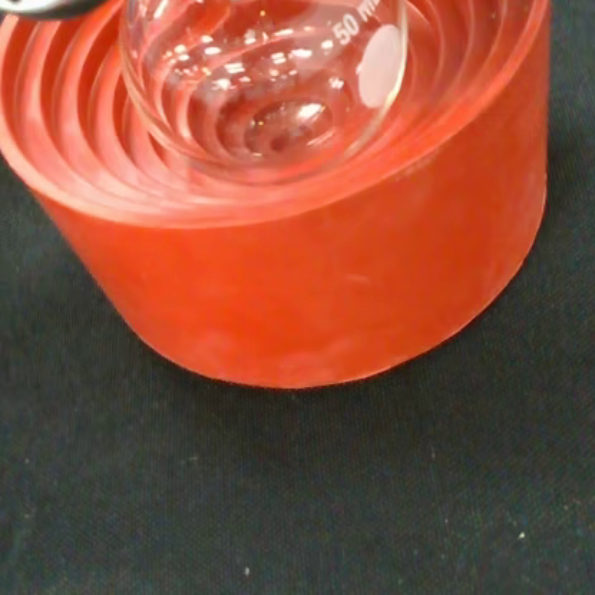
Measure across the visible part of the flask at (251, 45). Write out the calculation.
Actual size ≈ 4.7 cm
Edges: (122, 45), (406, 45)
Size in the image = 406 - 122 = 284 px
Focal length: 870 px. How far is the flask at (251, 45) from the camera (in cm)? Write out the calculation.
Distance from the camera = focal length × actual size / size in the image = 870 × 4.7 / 284 = 14.4 cm
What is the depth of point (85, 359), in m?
0.18
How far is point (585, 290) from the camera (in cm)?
15.5
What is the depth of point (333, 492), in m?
0.15
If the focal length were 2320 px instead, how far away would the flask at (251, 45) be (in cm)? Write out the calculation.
Distance from the camera = focal length × actual size / size in the image = 2320 × 4.7 / 284 = 38.4 cm
